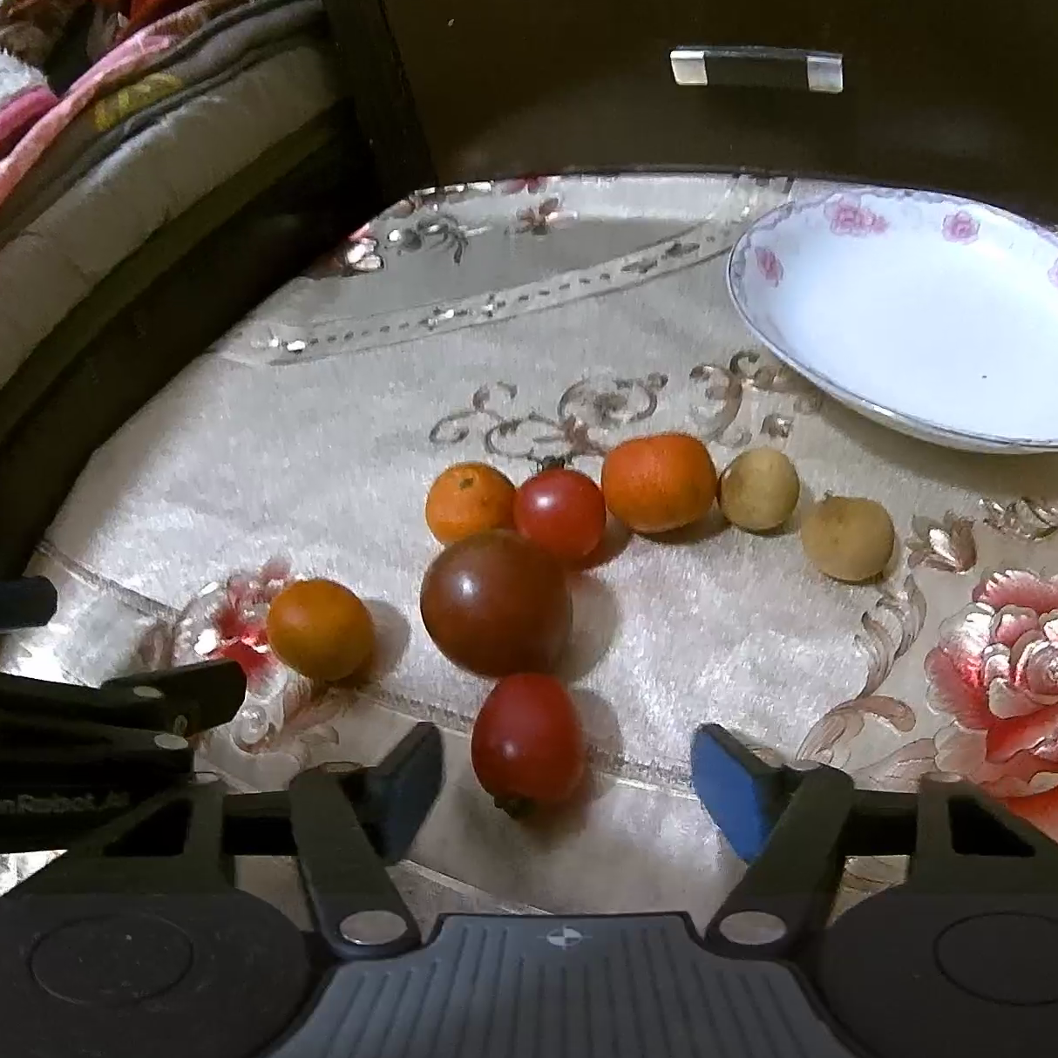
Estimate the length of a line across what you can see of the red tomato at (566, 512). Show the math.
True size ≈ 2.8 cm
Opposite edges: (523, 484), (602, 536)
Size in the image = sqrt((602 - 523)^2 + (536 - 484)^2) = 95 px
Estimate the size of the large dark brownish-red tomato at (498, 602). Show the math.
True size ≈ 3.9 cm
Opposite edges: (421, 611), (569, 595)
Size in the image = sqrt((569 - 421)^2 + (611 - 595)^2) = 149 px
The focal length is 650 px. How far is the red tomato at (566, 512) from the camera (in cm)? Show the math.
Depth = focal length * true size / size in the image = 650 * 2.8 / 95 = 19.2 cm
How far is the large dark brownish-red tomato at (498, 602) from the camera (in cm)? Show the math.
Depth = focal length * true size / size in the image = 650 * 3.9 / 149 = 17.0 cm
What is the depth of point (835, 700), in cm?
15.7
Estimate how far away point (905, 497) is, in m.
0.19
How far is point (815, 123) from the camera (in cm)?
25.8
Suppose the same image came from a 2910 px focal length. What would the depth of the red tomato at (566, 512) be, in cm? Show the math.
Depth = focal length * true size / size in the image = 2910 * 2.8 / 95 = 85.8 cm
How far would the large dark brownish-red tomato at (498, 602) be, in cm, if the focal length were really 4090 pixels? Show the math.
Depth = focal length * true size / size in the image = 4090 * 3.9 / 149 = 107.1 cm
